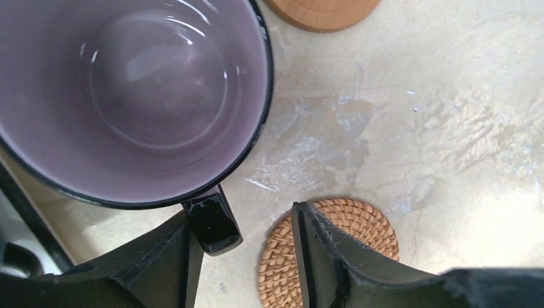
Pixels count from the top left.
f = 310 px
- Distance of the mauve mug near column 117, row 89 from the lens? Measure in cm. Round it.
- about 17 centimetres
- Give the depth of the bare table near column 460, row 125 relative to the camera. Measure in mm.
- about 229 millimetres
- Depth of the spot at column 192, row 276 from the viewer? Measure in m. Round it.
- about 0.12 metres
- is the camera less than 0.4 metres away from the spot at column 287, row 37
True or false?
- true
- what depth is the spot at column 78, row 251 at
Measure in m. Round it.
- about 0.18 metres
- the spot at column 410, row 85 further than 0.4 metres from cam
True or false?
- false
